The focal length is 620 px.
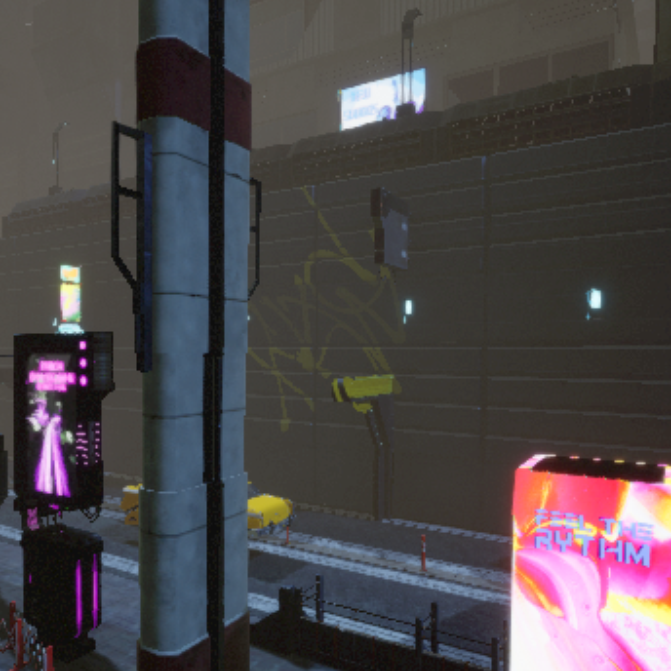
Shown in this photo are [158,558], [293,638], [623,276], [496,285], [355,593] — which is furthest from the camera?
[496,285]

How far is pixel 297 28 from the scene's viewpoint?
42.5 metres

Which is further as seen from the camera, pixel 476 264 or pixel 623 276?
pixel 476 264

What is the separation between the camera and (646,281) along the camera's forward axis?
19300 mm

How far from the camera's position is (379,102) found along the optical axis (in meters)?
39.0

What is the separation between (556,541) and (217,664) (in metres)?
13.7

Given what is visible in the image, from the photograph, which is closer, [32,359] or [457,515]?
[32,359]

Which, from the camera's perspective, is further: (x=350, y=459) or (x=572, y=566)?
(x=350, y=459)

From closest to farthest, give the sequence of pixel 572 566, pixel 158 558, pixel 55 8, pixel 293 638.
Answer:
1. pixel 158 558
2. pixel 293 638
3. pixel 572 566
4. pixel 55 8

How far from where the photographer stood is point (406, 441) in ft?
71.6

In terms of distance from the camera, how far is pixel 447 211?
70.6 feet

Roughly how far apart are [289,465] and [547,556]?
374 inches

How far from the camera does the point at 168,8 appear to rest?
29.5 feet

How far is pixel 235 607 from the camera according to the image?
10.1 meters

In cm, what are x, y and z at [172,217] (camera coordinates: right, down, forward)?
(-240, -169, 892)

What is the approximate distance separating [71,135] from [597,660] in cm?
5236

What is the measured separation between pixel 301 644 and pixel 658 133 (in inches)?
644

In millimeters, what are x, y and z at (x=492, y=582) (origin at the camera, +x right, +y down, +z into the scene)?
(3779, 6214, 16100)

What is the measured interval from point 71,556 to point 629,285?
16564 millimetres

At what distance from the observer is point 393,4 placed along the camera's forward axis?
39.1 meters

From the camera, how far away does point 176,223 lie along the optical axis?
893 cm

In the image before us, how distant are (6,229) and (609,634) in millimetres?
32643

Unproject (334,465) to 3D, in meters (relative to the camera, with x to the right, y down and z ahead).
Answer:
(-0.17, 4.87, 23.17)
